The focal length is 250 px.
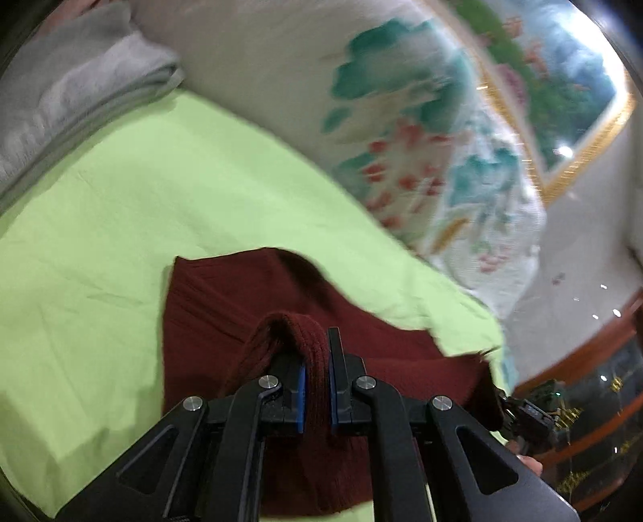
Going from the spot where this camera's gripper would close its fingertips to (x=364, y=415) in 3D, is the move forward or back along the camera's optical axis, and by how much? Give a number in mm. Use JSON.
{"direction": "back", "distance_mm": 66}

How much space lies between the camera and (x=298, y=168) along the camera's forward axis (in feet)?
1.18

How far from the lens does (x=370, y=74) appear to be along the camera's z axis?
0.27m

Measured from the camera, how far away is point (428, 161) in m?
0.36

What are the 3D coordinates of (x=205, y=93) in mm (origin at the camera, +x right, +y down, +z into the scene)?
(-167, -270, 280)

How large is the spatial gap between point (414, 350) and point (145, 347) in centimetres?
35.2

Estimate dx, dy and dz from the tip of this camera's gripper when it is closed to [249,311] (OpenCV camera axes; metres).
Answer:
(-0.059, 0.000, 0.082)

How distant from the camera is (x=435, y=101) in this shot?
0.929 feet

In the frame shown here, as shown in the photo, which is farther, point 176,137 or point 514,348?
point 514,348

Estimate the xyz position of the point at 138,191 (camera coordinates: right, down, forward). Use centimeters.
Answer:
(-17.3, -7.8, 18.8)

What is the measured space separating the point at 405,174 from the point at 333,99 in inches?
6.91

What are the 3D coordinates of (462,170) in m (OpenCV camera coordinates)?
(0.273, -0.190, 0.382)

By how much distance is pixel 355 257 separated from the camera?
37.4 cm

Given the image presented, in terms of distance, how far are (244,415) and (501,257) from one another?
2.676 ft

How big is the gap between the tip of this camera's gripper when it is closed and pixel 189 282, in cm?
12.5

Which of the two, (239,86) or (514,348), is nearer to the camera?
(239,86)

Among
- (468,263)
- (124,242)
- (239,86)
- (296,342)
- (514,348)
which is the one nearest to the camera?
(296,342)

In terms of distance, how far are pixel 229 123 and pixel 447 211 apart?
429 millimetres

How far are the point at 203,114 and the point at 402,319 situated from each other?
445mm

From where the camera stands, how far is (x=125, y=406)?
11.5cm

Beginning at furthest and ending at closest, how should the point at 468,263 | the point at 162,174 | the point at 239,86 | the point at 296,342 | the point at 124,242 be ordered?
the point at 468,263 → the point at 239,86 → the point at 162,174 → the point at 124,242 → the point at 296,342

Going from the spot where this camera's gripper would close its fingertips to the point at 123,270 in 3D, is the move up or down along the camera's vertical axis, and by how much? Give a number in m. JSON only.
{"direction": "up", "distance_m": 0.036}

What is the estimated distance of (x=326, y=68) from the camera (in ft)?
0.86

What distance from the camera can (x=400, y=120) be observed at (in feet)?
1.04

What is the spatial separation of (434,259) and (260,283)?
45.7 cm

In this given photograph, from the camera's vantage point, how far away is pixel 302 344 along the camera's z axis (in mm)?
95

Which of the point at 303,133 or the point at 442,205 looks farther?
the point at 442,205
